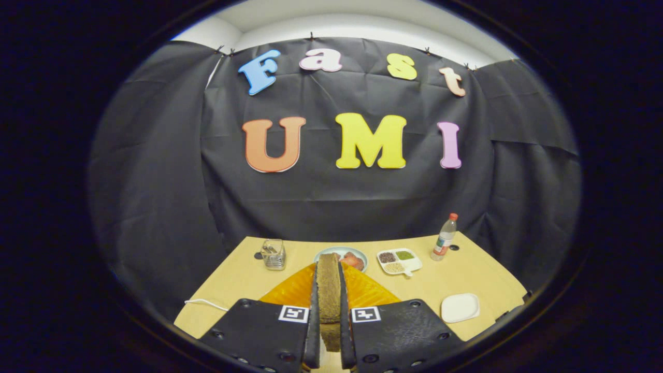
**Question:** Tell me the distance between the camera and the point at (444,89). Answer in a sentence.
**Answer:** The point at (444,89) has a depth from the camera of 68.4 cm.

**Question:** Estimate how far the point at (273,137) lies from the point at (348,241) in the physical scene. Reply in plain English.
**Answer:** Straight-line distance, the point at (348,241) to the point at (273,137): 73.9 cm.

**Question:** What's the depth to the point at (436,294)? Answer in a sentence.
**Answer:** The point at (436,294) appears at a camera distance of 35.6 cm.

**Question:** Checking: how far is the point at (291,136) from my camera right now? Answer in a sentence.
**Answer:** Looking through the camera, the point at (291,136) is about 75.7 cm away.

**Question:** Roughly how far is the point at (291,136) from the point at (428,114) in the actual scene? Answer in a sentence.
**Answer:** The 3D distance between the point at (291,136) and the point at (428,114) comes to 76.5 cm.

**Question:** How far off is the point at (376,230) from the point at (436,294)? Answer in a sentence.
**Answer:** The point at (436,294) and the point at (376,230) sit about 53.7 cm from each other.

**Question:** How much distance separates the camera from the point at (348,241)? Answer in a sentence.
**Answer:** The point at (348,241) has a depth from the camera of 86.2 cm.

**Question:** Tell me the distance between the camera and the point at (428,114). Answer in a sentence.
**Answer:** The camera sees the point at (428,114) at a depth of 74.1 cm.

